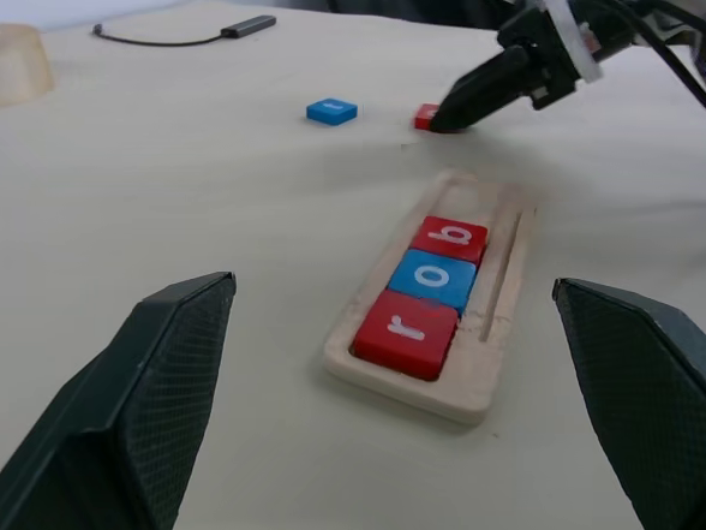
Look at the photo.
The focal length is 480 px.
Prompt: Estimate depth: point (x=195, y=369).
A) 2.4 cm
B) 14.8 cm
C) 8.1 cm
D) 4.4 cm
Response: C

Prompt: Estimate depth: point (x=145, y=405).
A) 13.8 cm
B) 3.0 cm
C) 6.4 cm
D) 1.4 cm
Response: C

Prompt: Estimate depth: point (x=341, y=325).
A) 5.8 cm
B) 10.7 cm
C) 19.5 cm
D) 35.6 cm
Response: C

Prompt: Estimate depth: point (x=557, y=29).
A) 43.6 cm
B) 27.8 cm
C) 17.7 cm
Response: B

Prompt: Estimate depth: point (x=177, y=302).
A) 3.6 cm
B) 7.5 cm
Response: B

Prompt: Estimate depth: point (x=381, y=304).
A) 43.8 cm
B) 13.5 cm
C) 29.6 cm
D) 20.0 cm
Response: D

